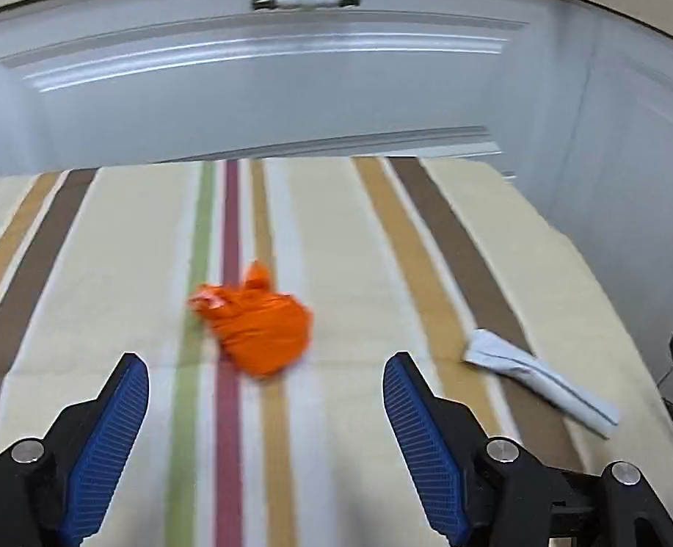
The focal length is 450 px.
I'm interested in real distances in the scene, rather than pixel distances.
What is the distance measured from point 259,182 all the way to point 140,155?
0.21 m

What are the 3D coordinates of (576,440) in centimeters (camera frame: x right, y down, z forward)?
(12.3, 8.3, 19.4)

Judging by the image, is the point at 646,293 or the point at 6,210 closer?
the point at 6,210

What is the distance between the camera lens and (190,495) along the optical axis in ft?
0.54

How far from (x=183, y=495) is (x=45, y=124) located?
1.417 feet

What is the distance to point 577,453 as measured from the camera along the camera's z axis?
189 mm

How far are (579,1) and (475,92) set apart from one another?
231mm

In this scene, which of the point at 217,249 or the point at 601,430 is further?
the point at 217,249

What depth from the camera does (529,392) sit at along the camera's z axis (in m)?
0.22

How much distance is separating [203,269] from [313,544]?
0.17 meters

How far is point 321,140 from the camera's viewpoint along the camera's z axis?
54.6 cm

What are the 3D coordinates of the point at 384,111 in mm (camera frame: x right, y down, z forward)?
(66, -204, 551)

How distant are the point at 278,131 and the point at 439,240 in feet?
0.95

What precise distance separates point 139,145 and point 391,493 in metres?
0.44

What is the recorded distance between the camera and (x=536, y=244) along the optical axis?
31.0cm

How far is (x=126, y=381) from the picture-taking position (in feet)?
0.33

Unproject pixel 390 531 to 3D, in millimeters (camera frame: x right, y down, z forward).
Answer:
(25, 104, 161)

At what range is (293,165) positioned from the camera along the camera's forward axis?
369 mm

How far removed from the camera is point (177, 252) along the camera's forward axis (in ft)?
0.91

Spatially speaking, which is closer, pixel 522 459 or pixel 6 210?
pixel 522 459

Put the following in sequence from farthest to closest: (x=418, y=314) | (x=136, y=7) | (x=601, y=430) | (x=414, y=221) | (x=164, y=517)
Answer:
(x=136, y=7) → (x=414, y=221) → (x=418, y=314) → (x=601, y=430) → (x=164, y=517)

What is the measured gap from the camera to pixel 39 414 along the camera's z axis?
179mm

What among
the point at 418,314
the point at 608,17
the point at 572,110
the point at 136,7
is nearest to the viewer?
the point at 418,314
